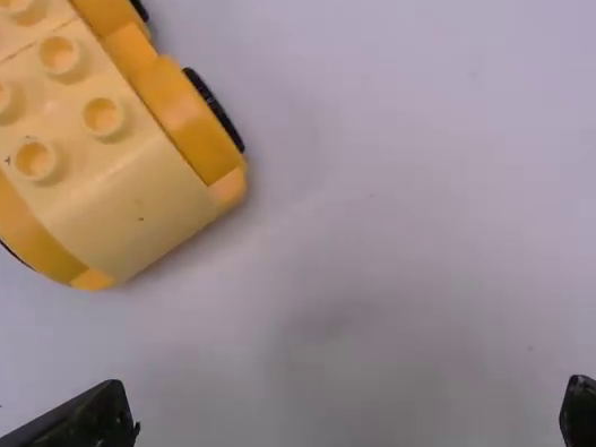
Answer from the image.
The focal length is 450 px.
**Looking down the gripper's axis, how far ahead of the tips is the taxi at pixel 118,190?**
21 millimeters from the fingertips.

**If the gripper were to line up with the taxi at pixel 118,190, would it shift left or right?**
Pretty sure it's left.

